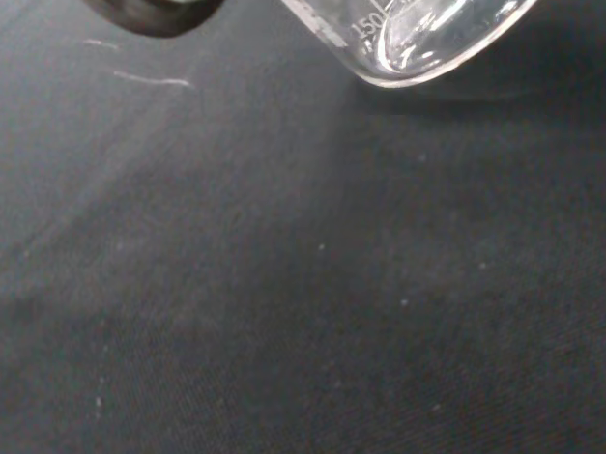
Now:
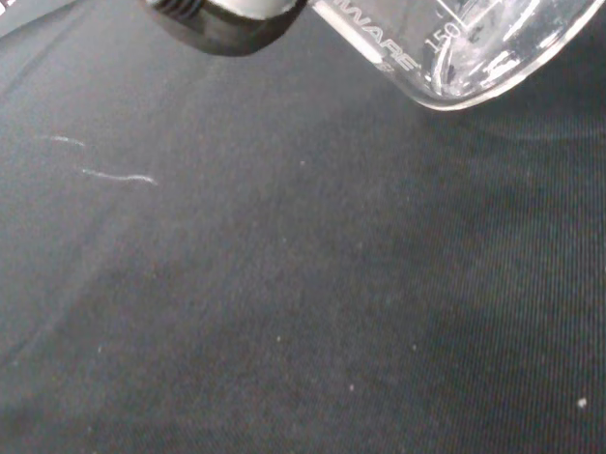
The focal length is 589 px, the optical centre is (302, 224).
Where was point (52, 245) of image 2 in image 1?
[76, 142]
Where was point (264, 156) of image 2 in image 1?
[316, 64]
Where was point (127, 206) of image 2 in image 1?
[159, 108]
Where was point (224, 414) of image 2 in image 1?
[255, 318]
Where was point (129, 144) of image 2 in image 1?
[167, 49]
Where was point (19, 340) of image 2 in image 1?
[33, 231]
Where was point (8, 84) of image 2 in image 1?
out of view
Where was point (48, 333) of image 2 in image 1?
[65, 227]
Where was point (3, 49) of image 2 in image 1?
out of view
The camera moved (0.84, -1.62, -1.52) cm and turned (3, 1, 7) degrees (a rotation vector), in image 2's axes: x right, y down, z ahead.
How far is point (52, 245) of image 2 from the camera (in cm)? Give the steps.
In image 1: (76, 142)
Lens distortion: small
With the camera's turn undone = (76, 142) rotated by (-3, -1, -7) degrees = (59, 201)
Parallax in y = 201 − 245 = -44 px
Pixels from centre = 201 − 224 = -23 px
Depth = (focal length × move down − pixels from centre × move ahead) / parallax = (589 × (-1.62) − (-23) × (-1.52)) / (-44) = (-954.18 − 34.96) / (-44) = -989.14 / (-44) = 22.5 cm
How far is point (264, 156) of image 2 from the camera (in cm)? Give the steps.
In image 1: (316, 64)
Lens distortion: small
With the camera's turn undone = (316, 64) rotated by (-3, -1, -7) degrees = (288, 97)
Parallax in y = 97 − 156 = -59 px
Pixels from centre = 97 − 224 = -127 px
Depth = (focal length × move down − pixels from centre × move ahead) / parallax = (589 × (-1.62) − (-127) × (-1.52)) / (-59) = (-954.18 − 193.04) / (-59) = -1147.22 / (-59) = 19.4 cm
